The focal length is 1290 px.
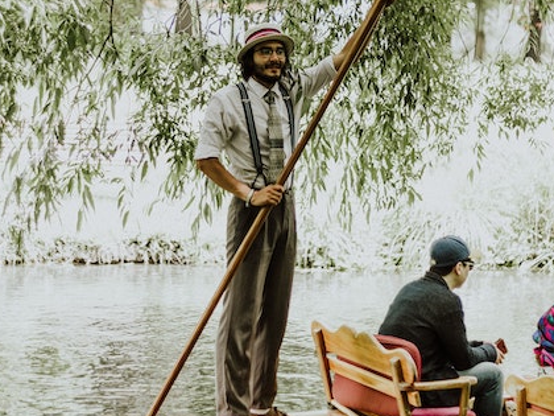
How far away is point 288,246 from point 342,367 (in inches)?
31.2

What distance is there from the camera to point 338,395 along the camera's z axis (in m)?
6.19

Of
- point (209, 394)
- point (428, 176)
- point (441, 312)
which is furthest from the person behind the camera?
point (428, 176)

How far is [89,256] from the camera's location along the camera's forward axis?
15962mm

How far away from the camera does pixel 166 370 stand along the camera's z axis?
9276 mm

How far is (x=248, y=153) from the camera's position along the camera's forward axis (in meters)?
5.41

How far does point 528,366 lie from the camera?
378 inches

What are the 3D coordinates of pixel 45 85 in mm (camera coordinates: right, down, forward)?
(-1181, -626, 6553)

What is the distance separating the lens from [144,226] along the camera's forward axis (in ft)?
53.6

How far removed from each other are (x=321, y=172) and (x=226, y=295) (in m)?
2.60

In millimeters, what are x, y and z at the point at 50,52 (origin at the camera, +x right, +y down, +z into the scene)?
(-1119, -770, 6358)

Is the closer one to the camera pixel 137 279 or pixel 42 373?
pixel 42 373

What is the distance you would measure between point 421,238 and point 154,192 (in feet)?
14.4

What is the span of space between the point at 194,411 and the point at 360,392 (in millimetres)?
2136

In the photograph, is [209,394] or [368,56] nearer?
[368,56]

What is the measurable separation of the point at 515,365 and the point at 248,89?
4.94 meters

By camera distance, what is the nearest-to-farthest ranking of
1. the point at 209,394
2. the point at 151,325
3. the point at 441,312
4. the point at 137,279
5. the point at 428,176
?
the point at 441,312, the point at 209,394, the point at 151,325, the point at 137,279, the point at 428,176

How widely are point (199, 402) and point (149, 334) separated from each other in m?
2.83

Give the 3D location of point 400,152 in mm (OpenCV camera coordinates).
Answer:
(757, -340, 7942)

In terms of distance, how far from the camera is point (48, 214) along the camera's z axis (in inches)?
265

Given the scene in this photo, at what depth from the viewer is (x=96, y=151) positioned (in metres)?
7.20

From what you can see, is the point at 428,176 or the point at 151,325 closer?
the point at 151,325

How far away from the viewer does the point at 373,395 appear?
19.1ft
